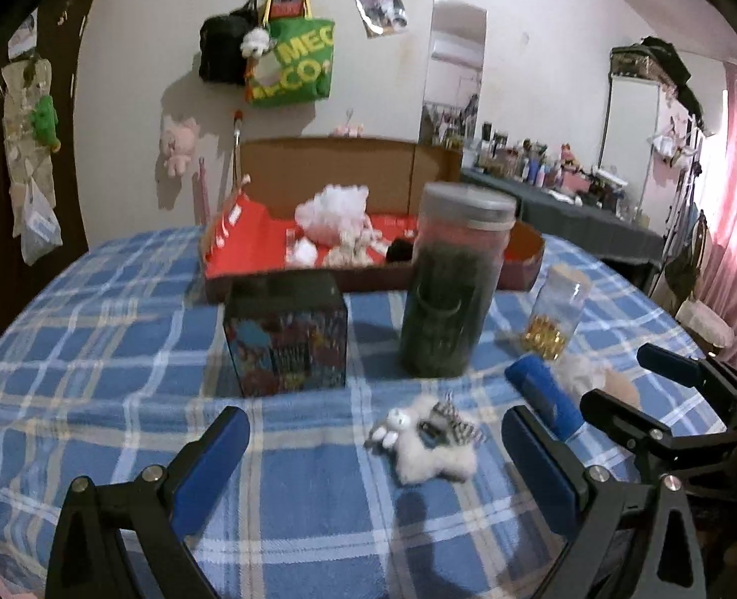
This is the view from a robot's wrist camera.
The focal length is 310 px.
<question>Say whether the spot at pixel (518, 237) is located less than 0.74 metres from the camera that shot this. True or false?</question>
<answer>true</answer>
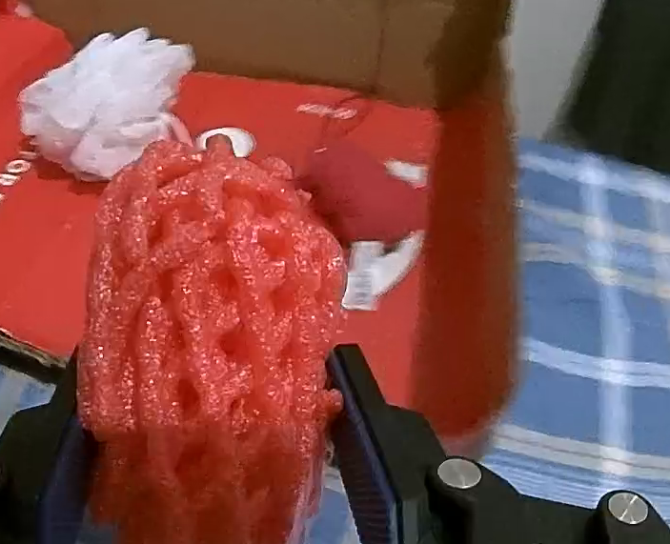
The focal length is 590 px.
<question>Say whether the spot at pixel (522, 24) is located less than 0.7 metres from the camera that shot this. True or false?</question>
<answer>false</answer>
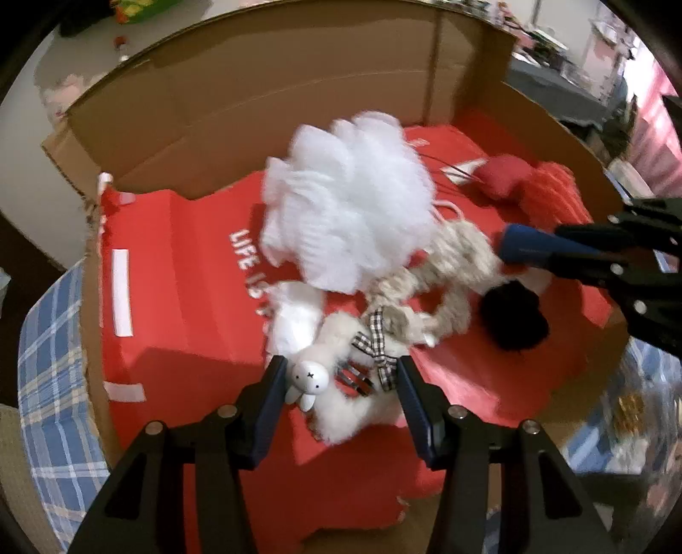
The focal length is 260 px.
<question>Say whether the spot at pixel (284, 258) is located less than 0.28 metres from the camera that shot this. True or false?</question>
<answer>true</answer>
